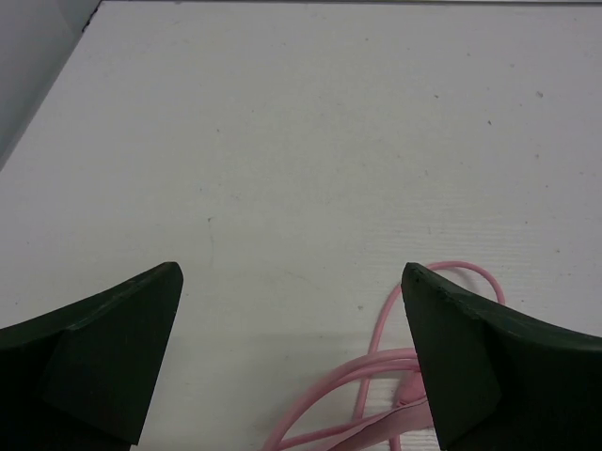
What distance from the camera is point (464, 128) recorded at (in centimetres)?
32.0

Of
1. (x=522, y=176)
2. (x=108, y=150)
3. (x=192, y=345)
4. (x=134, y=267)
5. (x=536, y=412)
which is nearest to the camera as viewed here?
(x=536, y=412)

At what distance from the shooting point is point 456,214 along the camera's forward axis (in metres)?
0.27

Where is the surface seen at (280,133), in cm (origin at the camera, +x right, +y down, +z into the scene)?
(-1.7, -8.2, 32.4)

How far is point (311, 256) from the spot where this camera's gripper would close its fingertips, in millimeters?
105

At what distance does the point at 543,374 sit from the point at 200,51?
0.43 metres

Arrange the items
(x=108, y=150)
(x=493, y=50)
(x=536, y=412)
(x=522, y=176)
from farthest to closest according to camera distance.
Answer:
(x=493, y=50)
(x=108, y=150)
(x=522, y=176)
(x=536, y=412)

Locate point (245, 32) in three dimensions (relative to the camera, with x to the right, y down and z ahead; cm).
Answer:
(-6.2, -22.3, 41.9)

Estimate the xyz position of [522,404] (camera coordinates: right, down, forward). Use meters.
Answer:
(0.041, 0.033, 0.067)

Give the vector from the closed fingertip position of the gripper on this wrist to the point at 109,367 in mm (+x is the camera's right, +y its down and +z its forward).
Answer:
(-45, 21, -53)

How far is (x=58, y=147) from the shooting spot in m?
0.33

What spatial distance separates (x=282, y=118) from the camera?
334mm

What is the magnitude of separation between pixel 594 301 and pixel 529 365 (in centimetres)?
22.0

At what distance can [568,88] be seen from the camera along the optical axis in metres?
0.35

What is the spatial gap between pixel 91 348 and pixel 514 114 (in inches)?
14.45

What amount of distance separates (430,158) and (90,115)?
0.31m

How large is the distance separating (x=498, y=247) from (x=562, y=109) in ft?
0.58

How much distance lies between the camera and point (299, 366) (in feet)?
0.70

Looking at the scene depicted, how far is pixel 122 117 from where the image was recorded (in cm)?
34.4

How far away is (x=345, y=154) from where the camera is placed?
0.31m

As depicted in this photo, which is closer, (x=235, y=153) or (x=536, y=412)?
(x=536, y=412)

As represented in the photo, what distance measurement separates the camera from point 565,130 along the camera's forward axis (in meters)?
0.32

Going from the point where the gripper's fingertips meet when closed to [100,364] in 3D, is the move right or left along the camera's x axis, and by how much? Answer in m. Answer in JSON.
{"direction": "left", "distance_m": 0.045}

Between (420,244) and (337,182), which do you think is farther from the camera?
(337,182)

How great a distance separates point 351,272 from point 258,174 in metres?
0.11

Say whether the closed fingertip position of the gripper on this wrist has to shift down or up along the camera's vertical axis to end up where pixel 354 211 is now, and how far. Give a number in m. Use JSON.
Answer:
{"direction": "up", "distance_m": 0.028}
